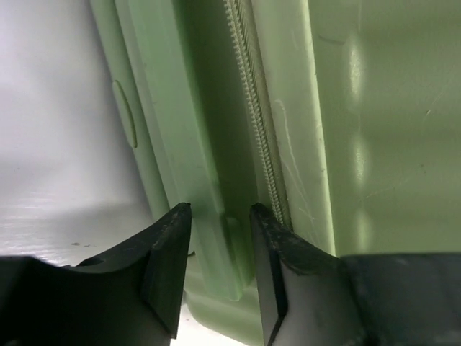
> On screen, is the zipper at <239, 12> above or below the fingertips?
above
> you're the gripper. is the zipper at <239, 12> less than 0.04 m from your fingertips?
no
